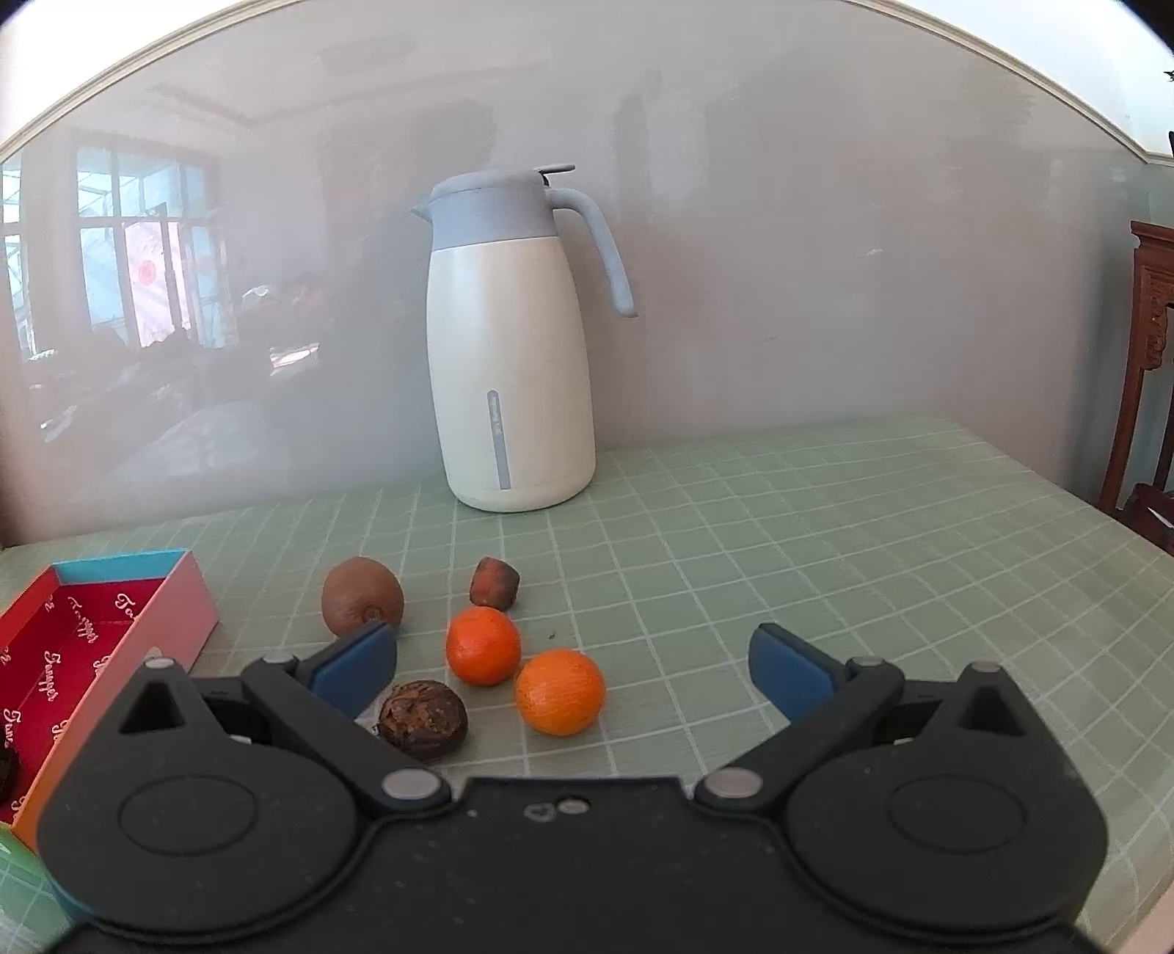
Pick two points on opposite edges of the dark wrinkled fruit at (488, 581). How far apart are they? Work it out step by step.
True size: about 2.6 cm
Opposite edges: (472, 578), (517, 589)
Size in the image = sqrt((517 - 472)^2 + (589 - 578)^2) = 46 px
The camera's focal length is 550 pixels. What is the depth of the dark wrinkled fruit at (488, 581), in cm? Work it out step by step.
Depth = focal length * true size / size in the image = 550 * 2.6 / 46 = 31.1 cm
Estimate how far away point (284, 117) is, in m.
0.37
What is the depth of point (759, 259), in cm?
48.8
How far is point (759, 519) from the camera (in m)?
0.39
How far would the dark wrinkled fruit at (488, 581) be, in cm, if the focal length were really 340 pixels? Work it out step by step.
Depth = focal length * true size / size in the image = 340 * 2.6 / 46 = 19.2 cm
